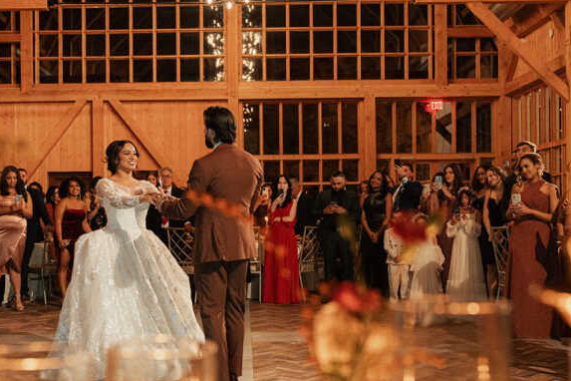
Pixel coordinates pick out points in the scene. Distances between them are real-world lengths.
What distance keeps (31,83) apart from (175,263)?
9.47 m

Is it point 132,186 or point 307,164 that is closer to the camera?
point 132,186

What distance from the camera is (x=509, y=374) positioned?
0.66m

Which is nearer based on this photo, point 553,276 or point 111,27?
point 553,276

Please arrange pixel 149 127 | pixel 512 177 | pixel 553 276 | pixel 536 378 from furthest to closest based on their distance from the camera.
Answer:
pixel 149 127 → pixel 512 177 → pixel 553 276 → pixel 536 378

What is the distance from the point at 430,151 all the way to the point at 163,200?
10.1 metres

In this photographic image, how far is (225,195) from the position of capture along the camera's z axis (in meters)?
4.09

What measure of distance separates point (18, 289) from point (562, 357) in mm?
5336

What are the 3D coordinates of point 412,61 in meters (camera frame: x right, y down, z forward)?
(2.15, -2.21, 13.93)

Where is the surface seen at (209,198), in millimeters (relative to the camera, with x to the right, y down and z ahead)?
(-96, 11, 1007)

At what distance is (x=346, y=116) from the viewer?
1377cm

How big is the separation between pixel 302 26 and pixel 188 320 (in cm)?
968

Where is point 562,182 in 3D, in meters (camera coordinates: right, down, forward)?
(3.91, -0.12, 11.76)

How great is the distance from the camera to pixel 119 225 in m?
4.85

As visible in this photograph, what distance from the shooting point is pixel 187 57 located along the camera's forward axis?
13.7 metres

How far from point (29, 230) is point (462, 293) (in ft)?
15.3

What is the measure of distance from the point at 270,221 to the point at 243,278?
14.5ft

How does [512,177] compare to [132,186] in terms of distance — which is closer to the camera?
[132,186]

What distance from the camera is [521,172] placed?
250 inches

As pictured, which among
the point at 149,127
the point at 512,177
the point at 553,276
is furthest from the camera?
the point at 149,127

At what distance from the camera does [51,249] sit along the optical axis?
30.5 ft

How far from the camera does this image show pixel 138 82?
13585 millimetres

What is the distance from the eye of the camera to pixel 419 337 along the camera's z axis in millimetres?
643
